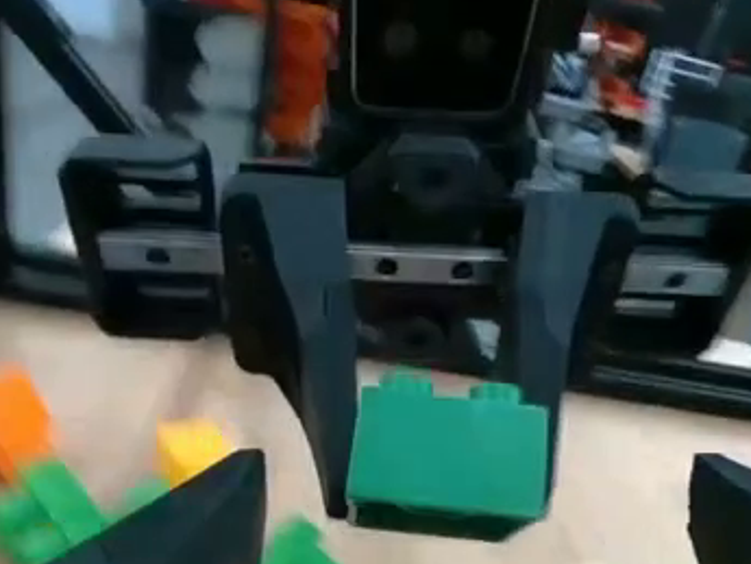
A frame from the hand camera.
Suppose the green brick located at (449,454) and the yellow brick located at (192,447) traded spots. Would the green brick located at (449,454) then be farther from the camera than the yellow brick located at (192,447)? yes
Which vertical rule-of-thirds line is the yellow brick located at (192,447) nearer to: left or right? left
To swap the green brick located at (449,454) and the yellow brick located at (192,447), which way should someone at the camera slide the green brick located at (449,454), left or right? left
